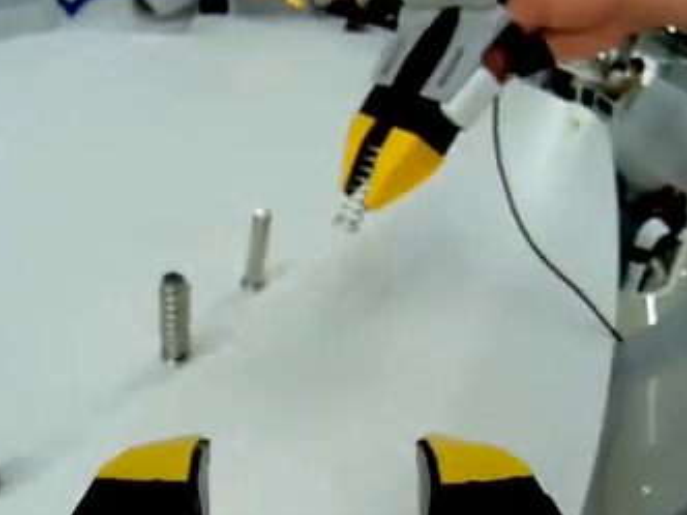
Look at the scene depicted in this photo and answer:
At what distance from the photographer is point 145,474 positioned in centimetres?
8.3

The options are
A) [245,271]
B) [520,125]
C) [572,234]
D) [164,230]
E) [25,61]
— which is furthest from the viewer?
[520,125]

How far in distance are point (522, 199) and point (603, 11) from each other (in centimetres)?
34.3

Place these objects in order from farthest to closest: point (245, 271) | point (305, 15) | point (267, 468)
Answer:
point (305, 15)
point (245, 271)
point (267, 468)

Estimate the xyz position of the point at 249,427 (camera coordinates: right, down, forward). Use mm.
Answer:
(-46, 86, 206)

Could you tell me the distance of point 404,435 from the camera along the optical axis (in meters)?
0.224

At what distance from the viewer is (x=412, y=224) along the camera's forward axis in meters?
0.403

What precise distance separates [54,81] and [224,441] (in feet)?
1.932

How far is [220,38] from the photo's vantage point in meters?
0.882

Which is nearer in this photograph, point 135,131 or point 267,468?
point 267,468

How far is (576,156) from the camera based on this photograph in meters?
0.776

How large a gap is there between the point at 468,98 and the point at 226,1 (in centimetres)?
134.7

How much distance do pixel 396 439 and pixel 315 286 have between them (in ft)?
0.402

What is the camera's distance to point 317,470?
196mm

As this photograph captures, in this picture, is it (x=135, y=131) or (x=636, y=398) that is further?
(x=135, y=131)

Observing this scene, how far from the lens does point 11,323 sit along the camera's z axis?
0.666 ft

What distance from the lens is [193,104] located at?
0.514 m

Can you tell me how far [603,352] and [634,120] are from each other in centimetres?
114.2

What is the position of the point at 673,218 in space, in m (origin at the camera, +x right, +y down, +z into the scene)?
(0.793, -0.080, 0.831)

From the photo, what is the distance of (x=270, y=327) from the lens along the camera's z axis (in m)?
0.262

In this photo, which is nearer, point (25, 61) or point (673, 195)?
point (25, 61)

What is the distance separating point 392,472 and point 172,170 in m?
0.316

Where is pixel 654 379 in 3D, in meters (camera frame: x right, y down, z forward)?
(0.249, 0.099, 0.276)
